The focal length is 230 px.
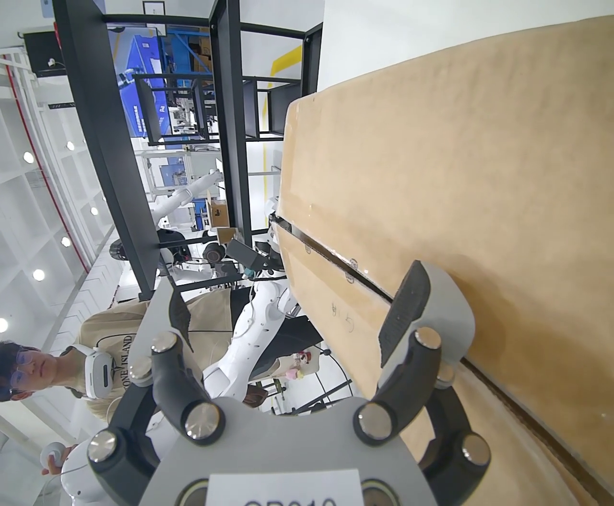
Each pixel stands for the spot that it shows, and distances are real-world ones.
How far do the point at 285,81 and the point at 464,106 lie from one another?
1.699 metres

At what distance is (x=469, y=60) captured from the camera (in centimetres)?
8.2

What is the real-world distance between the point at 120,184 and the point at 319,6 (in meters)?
1.596

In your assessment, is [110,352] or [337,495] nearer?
[337,495]

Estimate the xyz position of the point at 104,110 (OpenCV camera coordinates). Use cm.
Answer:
(-49.9, -36.6, 55.9)

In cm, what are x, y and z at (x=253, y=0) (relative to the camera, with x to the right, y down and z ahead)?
(-45.8, -247.3, 207.9)

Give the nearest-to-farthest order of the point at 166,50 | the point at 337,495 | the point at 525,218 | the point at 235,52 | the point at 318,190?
the point at 337,495 → the point at 525,218 → the point at 318,190 → the point at 235,52 → the point at 166,50

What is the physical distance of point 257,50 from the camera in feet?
7.265

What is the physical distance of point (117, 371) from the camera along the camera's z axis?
80.8cm

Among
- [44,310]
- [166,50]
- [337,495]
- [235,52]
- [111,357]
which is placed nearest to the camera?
[337,495]

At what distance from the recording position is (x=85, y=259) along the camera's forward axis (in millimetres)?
4469

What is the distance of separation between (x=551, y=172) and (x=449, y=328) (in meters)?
0.059

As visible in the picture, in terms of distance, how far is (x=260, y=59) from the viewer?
7.254ft

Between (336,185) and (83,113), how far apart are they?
2.054 ft

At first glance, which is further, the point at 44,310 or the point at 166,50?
the point at 44,310

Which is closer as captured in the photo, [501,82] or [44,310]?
[501,82]

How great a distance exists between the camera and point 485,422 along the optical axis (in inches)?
3.29

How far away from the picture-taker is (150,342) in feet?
0.267

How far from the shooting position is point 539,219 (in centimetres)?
6.6

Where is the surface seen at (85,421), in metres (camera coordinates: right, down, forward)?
(-3.323, 2.606, 3.390)

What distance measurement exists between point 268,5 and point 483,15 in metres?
2.556

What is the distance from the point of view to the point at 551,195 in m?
0.065

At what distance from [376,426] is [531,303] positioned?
6.2 centimetres
